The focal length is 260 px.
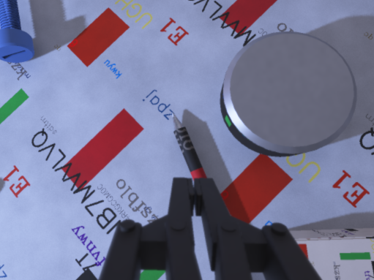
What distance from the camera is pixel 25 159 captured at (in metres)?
0.211

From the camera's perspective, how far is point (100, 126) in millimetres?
213

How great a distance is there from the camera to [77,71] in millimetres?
220

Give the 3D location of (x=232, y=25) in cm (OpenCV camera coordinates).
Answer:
(3.8, -9.6, 22.0)

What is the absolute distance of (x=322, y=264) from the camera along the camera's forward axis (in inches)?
6.64

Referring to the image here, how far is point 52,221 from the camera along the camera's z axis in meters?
0.203

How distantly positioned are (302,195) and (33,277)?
21.2 cm

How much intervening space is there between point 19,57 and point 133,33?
10.0 cm

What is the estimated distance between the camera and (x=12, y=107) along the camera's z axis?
21.8 centimetres

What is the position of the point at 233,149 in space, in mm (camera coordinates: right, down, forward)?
(35, 7, 206)

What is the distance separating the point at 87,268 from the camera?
19.8cm

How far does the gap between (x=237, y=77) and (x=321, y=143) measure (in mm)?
67

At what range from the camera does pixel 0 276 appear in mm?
199

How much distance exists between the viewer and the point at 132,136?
8.28 inches

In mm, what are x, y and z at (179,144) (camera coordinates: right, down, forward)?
(-6, 4, 200)
